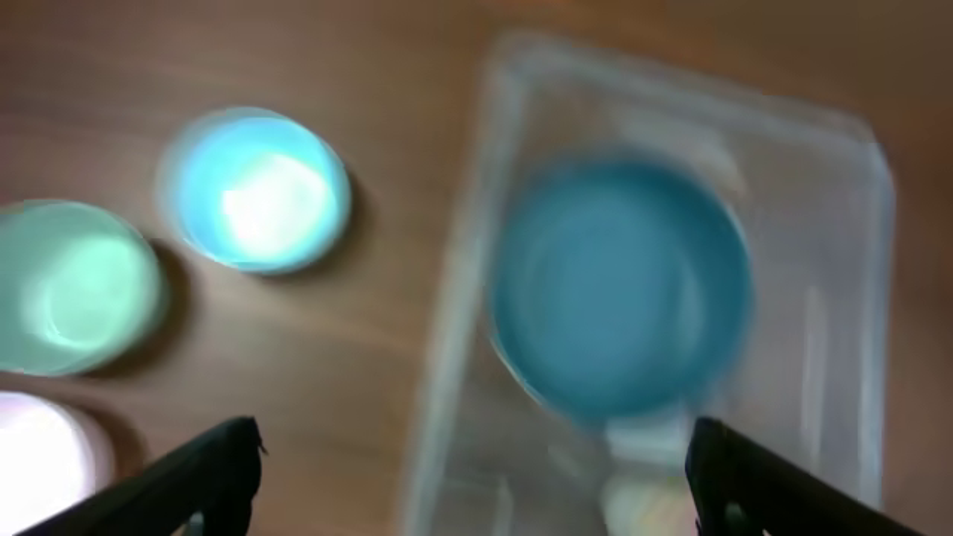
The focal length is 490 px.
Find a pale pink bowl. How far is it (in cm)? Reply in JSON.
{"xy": [37, 462], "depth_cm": 34.7}
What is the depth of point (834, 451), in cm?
42.8
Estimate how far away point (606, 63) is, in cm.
47.1
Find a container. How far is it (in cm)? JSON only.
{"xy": [834, 300], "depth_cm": 45.6}
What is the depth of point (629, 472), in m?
0.401
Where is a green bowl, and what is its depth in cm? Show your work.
Pixel: (67, 285)
Opposite edges: (84, 203), (84, 371)
Size in pixels = 371 - 203 = 168 px
True size ~ 12.5 cm
Depth = focal length * true size / size in pixels = 490 * 12.5 / 168 = 36.5 cm
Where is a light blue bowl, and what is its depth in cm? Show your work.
Pixel: (255, 189)
Opposite edges: (170, 149), (342, 235)
Size in pixels = sqrt((342 - 170)**2 + (235 - 149)**2) = 192 px
True size ~ 16.1 cm
Depth = focal length * true size / size in pixels = 490 * 16.1 / 192 = 41.1 cm
